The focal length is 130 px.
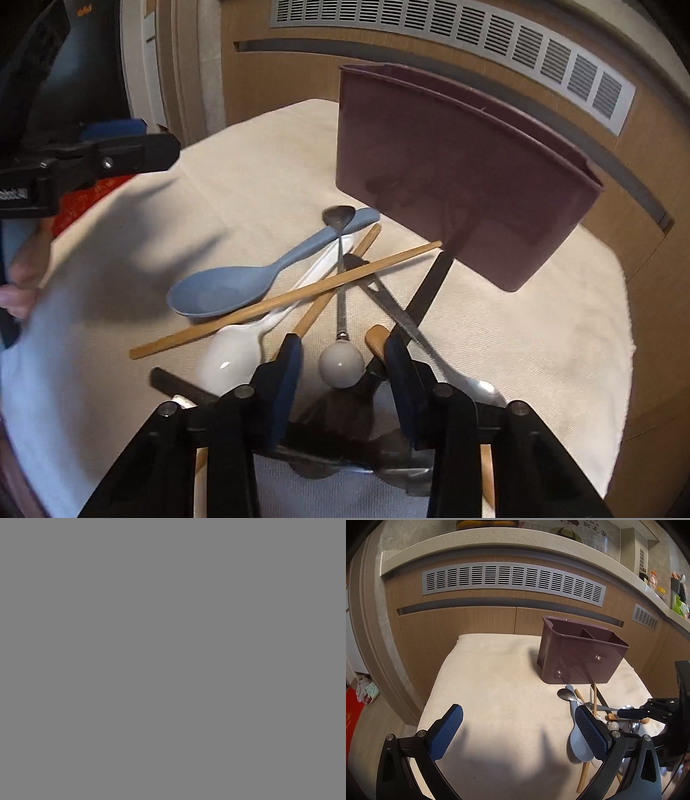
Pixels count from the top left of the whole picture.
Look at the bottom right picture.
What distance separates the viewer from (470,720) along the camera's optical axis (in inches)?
6.80

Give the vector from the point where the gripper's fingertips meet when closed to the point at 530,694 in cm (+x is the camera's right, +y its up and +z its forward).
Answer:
(2.0, -1.5, 9.4)

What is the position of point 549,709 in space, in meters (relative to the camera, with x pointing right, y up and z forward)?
(0.050, -0.071, 0.202)

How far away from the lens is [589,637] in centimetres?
23.4

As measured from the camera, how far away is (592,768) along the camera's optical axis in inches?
4.72

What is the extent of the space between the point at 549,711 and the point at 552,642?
0.359 feet

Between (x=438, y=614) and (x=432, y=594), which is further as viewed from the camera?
(x=438, y=614)

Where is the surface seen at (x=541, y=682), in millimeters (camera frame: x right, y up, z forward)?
(44, -31, 252)

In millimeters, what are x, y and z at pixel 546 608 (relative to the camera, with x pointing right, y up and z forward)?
(85, 174, 372)

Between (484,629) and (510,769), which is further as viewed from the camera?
(484,629)

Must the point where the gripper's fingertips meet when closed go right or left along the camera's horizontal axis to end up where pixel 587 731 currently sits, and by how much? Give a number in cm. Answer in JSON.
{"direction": "right", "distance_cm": 5.3}

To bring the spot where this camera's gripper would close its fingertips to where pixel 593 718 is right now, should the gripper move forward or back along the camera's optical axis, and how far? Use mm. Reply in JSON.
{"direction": "back", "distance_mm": 47}

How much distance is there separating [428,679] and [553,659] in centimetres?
55.0

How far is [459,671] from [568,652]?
0.684 feet

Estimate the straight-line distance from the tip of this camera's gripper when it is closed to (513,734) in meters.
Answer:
0.069

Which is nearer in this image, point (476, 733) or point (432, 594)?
point (476, 733)

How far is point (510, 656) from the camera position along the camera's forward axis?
30.8 cm

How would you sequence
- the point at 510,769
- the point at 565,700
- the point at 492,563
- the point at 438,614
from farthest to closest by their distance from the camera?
the point at 438,614, the point at 492,563, the point at 565,700, the point at 510,769

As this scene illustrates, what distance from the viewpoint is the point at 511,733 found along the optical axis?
16.6 cm

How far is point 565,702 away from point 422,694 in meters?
0.685

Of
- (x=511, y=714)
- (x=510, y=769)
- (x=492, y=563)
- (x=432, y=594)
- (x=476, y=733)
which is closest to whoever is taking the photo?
(x=510, y=769)

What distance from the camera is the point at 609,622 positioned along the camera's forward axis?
1.324ft

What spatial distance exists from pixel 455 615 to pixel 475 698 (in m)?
0.280

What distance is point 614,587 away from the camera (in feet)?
1.019

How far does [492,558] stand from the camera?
26.2cm

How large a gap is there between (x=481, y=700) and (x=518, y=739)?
0.086 meters

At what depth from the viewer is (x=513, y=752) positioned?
144 mm
